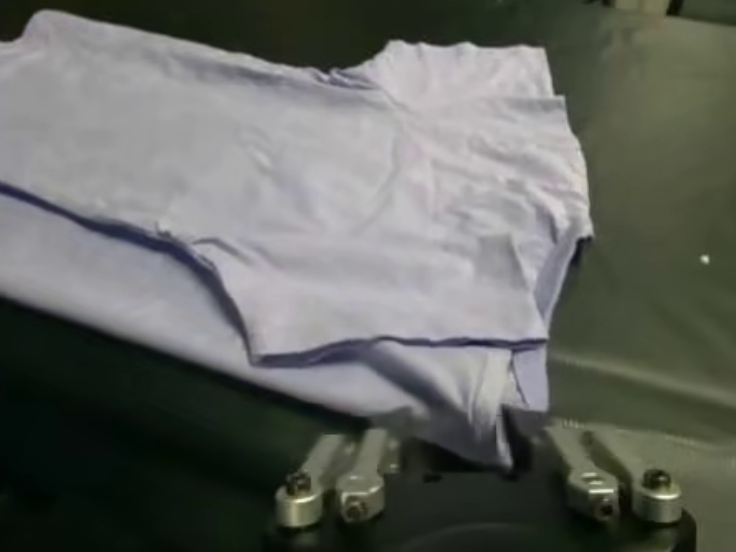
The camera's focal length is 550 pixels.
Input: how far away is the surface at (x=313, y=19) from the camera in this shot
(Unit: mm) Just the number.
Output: 589
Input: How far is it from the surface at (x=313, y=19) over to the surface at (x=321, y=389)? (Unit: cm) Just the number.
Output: 45.7
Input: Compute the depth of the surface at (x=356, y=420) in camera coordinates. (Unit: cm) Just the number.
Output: 27.1
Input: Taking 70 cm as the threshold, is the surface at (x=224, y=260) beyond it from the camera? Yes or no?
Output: no
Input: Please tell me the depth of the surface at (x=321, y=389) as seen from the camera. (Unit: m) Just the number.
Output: 0.269
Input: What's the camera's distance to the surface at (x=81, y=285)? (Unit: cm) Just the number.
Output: 33.5
